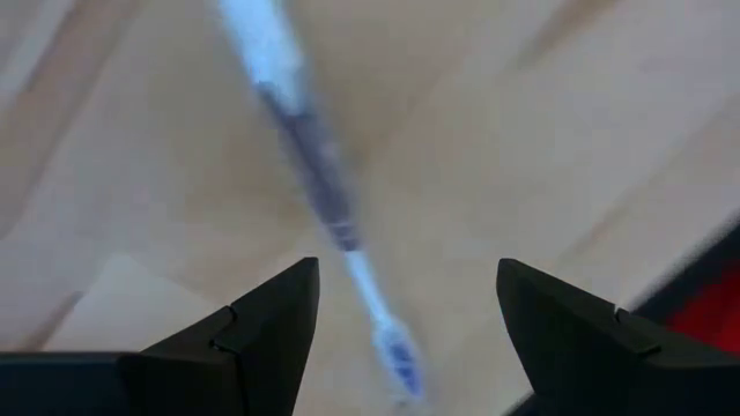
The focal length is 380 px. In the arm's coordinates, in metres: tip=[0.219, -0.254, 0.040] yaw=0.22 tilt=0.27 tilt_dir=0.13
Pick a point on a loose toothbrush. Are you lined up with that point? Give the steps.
Loose toothbrush: pixel (324, 198)
Going straight down, the gripper lands at: (370, 222)
Error right in the image ≈ -0.018 m
Error up in the image ≈ 0.012 m
Image right, in the arm's axes = (cos(yaw), sin(yaw)) = (cos(0.22), sin(0.22)) = (0.976, 0.218)
Image up, in the arm's axes = (-sin(yaw), cos(yaw)) = (-0.218, 0.976)
Move = error right · image right + error up · image up = -0.018 · (0.976, 0.218) + 0.012 · (-0.218, 0.976) = (-0.020, 0.008) m
Target = tip + move = (0.219, -0.254) + (-0.020, 0.008) = (0.199, -0.246) m
Length of the move = √((-0.020)² + 0.008²) = 0.022 m
Lined up (within 0.02 m)? 0.022 ≥ 0.02, so no
